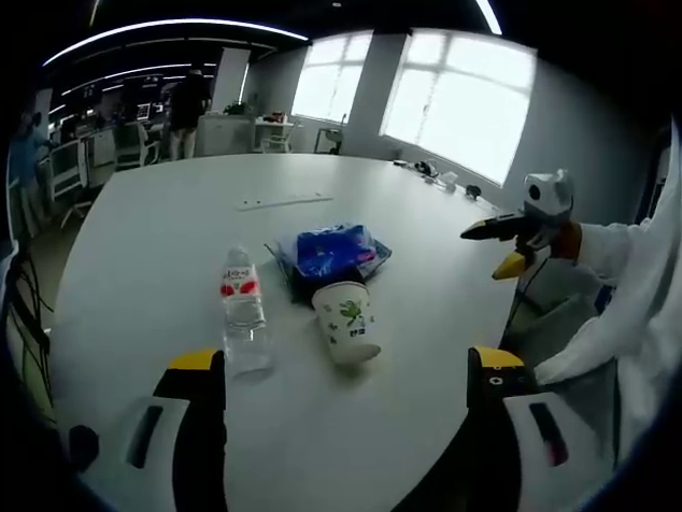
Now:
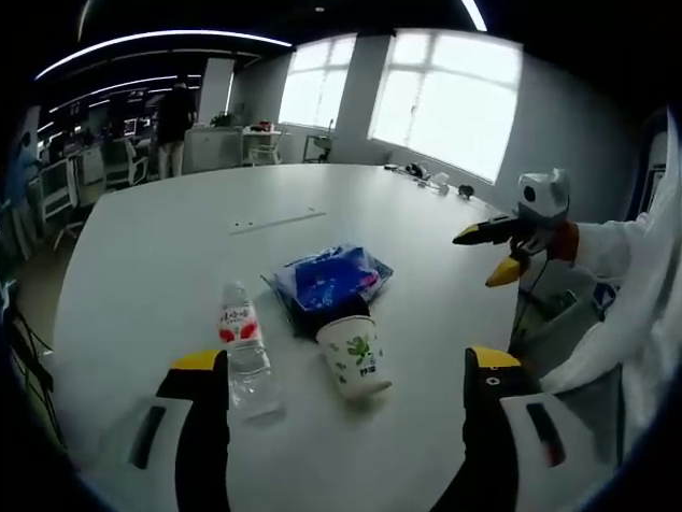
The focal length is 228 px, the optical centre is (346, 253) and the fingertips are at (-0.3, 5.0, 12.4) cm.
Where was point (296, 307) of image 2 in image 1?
[296, 274]
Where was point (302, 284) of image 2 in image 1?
[303, 251]
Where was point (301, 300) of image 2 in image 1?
[301, 267]
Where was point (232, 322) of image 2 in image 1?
[234, 279]
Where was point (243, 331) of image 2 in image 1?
[243, 287]
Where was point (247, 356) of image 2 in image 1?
[244, 309]
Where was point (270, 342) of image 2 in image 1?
[268, 304]
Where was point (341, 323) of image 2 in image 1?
[336, 287]
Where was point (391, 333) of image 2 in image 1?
[386, 310]
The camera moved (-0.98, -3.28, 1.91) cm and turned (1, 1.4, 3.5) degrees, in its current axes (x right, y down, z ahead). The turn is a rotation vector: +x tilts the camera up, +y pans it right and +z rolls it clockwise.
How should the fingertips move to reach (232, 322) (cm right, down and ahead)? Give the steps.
Same point in image 1: (234, 279)
Lens distortion: too large to triangulate
Depth ≈ 21.5 cm
Right of the camera ≈ -12.2 cm
Down from the camera ≈ 7.4 cm
Offset = (right, down, depth) - fingertips = (-12.2, 7.4, 21.5) - (-0.3, 5.0, 12.4) = (-11.9, 2.4, 9.1) cm
Between the fingers? no
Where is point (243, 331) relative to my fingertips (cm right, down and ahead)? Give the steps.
Same point in image 1: (243, 287)
Lens distortion: too large to triangulate
Depth ≈ 20.9 cm
Right of the camera ≈ -10.7 cm
Down from the camera ≈ 8.2 cm
Offset = (right, down, depth) - fingertips = (-10.7, 8.2, 20.9) - (-0.3, 5.0, 12.4) = (-10.4, 3.2, 8.5) cm
Between the fingers? no
